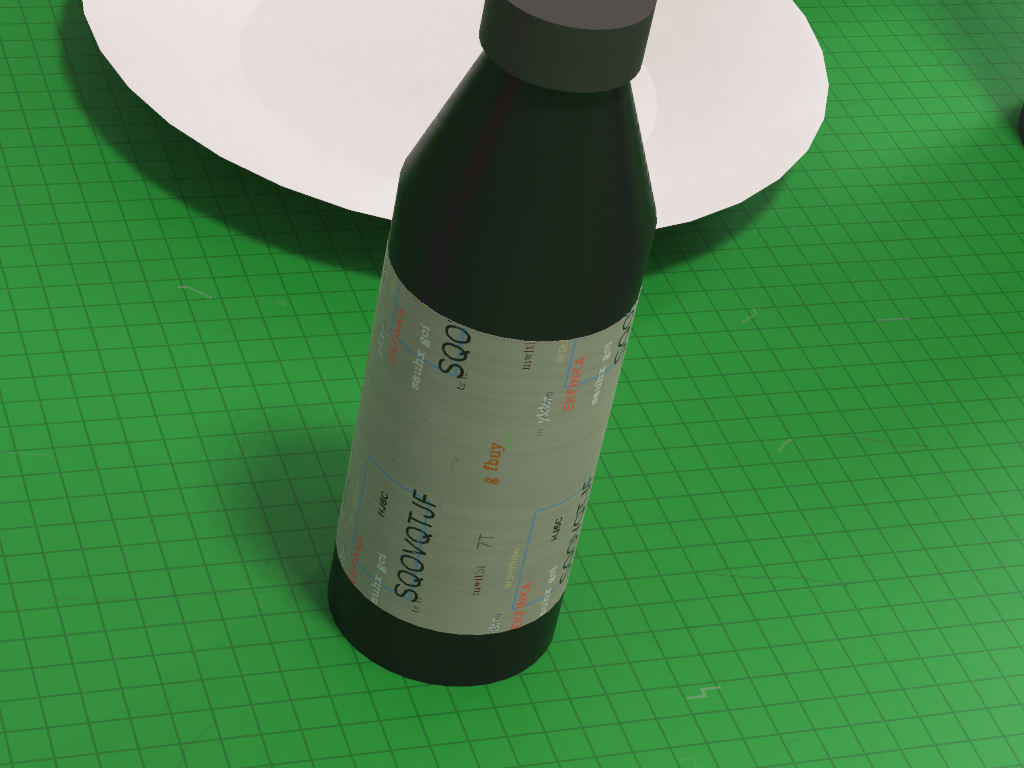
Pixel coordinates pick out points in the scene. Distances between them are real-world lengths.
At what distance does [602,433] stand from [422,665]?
62mm

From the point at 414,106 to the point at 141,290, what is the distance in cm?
11.0

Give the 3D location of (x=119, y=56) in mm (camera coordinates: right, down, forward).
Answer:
(-99, -82, 671)

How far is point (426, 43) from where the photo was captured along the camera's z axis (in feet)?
2.410

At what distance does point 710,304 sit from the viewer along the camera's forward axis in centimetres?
66.8

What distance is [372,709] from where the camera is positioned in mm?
539

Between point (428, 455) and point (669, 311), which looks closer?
point (428, 455)

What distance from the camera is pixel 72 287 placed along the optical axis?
2.066 feet

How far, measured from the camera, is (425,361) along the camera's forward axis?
1.646ft

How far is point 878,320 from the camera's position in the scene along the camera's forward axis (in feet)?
2.216

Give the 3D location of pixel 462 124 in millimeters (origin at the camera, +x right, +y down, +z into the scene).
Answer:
(-9, -47, 483)

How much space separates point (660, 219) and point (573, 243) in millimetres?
175

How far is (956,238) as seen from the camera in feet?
2.333

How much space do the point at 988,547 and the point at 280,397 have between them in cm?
16.6

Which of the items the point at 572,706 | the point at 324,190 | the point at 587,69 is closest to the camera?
the point at 587,69

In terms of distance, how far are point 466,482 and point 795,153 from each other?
8.24 inches

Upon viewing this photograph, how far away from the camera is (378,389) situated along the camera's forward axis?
517 mm

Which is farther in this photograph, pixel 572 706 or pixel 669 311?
pixel 669 311

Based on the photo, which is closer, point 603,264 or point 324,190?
point 603,264

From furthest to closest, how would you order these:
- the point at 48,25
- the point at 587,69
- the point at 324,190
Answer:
the point at 48,25
the point at 324,190
the point at 587,69

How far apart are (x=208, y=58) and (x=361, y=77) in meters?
0.042

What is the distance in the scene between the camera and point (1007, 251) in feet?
2.331

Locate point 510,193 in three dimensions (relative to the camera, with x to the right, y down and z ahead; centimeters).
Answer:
(0.0, -3.4, 47.9)
